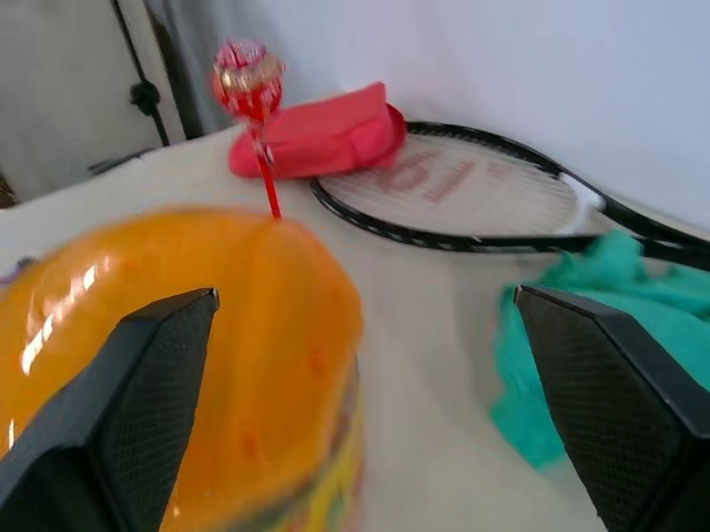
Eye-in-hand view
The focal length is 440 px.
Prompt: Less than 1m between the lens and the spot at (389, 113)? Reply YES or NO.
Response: YES.

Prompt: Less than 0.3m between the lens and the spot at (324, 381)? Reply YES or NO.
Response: YES.

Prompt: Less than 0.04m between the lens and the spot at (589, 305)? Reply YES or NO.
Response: NO.

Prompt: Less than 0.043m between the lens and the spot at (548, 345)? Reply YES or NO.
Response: NO.

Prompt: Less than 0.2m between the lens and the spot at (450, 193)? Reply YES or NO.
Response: NO.

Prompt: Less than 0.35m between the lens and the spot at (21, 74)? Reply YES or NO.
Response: NO.

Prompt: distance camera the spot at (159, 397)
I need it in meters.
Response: Approx. 0.071m.

